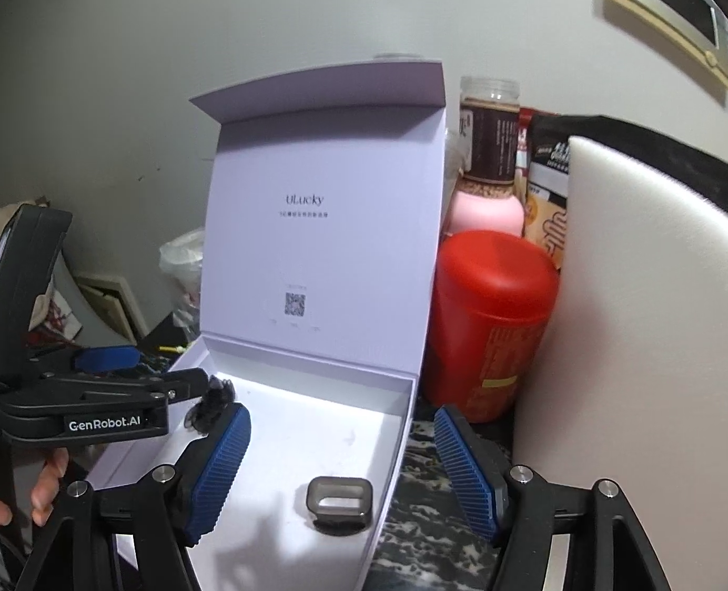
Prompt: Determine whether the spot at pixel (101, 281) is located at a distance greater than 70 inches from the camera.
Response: No.

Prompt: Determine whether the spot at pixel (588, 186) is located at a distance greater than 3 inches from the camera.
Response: Yes.

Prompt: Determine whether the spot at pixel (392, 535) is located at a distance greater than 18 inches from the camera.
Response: No.

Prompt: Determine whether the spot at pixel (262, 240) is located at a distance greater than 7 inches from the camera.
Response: Yes.

